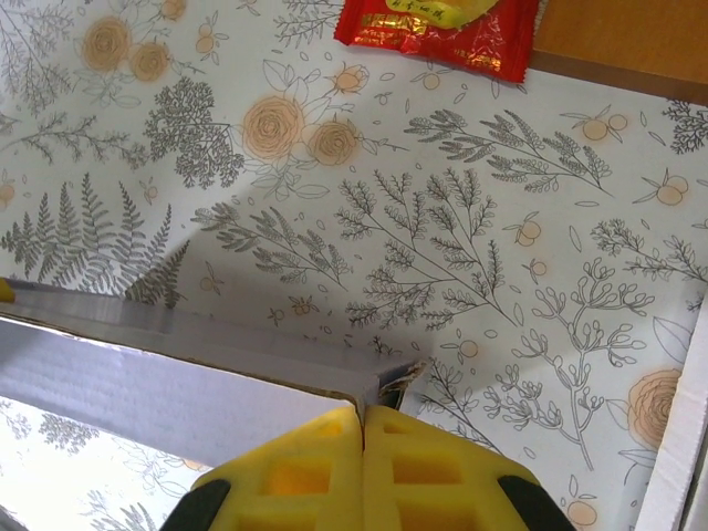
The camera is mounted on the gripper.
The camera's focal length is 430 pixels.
[request] If the camera pans right, will the red snack packet at column 492, row 47 drift toward the middle of the frame?
[reply] Yes
[request] During a left-to-right gripper sweep in the camera's view, is the red snack packet at column 492, row 47 reached before or after the gripper's present spot?
[reply] After
[request] Measured horizontally, which side edge of the photo is a longer distance from the wooden block at column 635, row 44: left or right?
[reply] Left
[request] Which side border of the image, right or left, has more space between it and the wooden block at column 635, row 44?
[reply] Left
